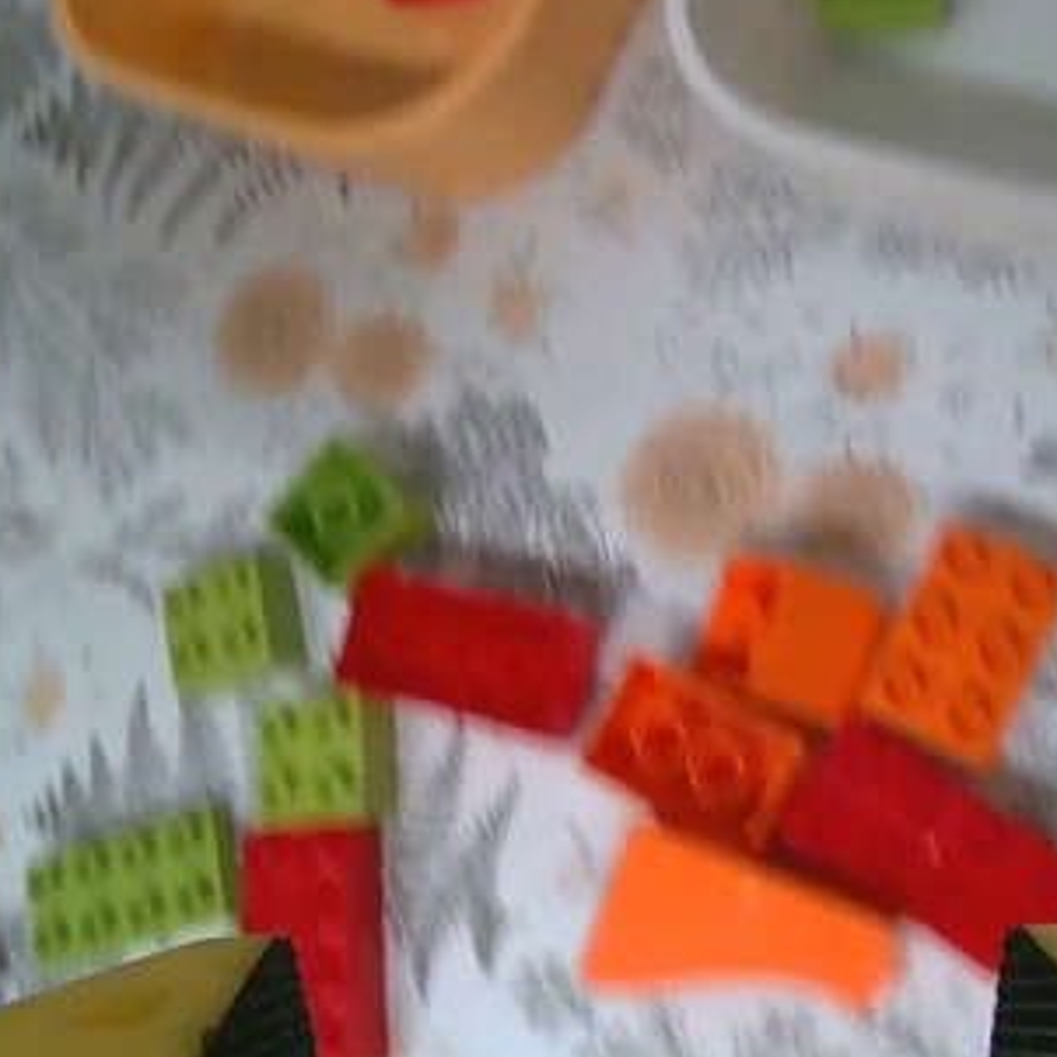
### If you traced a finger across the picture starting from its right side, would it hit the lime green lego located at [232, 617] after the red lego located at [498, 659]?
yes

### Were the red lego located at [498, 659] swapped with the lime green lego located at [232, 617], would the red lego located at [498, 659] move toward the right side of the frame?
no

